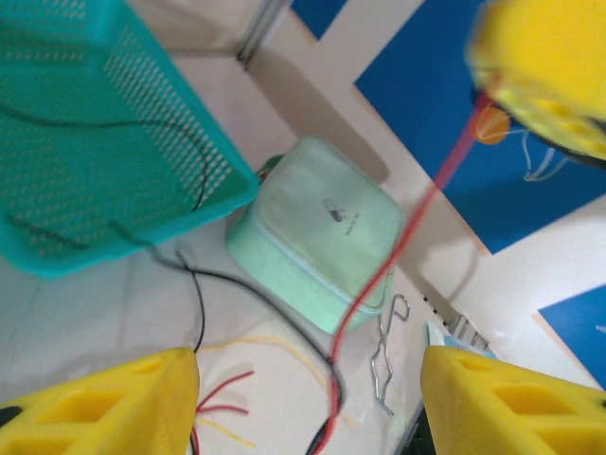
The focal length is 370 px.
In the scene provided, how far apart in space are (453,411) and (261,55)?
33.82 inches

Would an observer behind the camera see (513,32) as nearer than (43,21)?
Yes

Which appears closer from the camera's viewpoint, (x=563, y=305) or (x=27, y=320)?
(x=27, y=320)

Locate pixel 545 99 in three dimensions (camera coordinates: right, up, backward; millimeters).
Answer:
(68, 36, -103)

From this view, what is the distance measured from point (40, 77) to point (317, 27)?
0.486 metres

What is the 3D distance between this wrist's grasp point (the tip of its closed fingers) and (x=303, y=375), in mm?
406

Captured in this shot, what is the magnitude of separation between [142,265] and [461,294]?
1.949ft

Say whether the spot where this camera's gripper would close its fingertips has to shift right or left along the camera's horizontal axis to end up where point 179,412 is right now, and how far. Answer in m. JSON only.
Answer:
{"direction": "left", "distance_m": 0.029}

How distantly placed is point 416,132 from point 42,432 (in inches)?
27.69

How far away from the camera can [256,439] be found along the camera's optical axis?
397 mm

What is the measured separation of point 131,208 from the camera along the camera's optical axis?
45.3 cm

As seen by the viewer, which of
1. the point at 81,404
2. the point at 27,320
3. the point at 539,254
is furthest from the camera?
the point at 539,254

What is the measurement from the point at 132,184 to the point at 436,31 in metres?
0.533

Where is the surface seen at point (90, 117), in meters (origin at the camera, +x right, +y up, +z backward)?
(-0.281, 0.145, -0.487)

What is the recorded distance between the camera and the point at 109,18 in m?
0.492

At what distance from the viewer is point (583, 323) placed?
62.7 cm

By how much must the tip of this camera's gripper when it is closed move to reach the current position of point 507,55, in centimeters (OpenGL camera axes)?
(5.4, 8.2, -0.7)

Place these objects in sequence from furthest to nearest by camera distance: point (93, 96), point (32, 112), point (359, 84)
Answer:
point (359, 84) → point (93, 96) → point (32, 112)

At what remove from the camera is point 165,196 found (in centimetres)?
48.9

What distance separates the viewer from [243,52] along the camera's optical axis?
0.811 m

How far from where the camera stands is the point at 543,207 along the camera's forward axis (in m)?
0.604

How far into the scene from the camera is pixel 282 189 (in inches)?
19.61

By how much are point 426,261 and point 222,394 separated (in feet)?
1.647

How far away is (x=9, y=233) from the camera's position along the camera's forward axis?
272 millimetres

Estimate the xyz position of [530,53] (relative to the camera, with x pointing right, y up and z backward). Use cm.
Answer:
(6.1, 4.6, -9.8)

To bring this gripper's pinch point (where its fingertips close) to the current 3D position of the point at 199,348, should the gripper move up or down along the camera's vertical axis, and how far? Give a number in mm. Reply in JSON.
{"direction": "down", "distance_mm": 100}

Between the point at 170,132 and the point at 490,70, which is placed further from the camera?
the point at 170,132
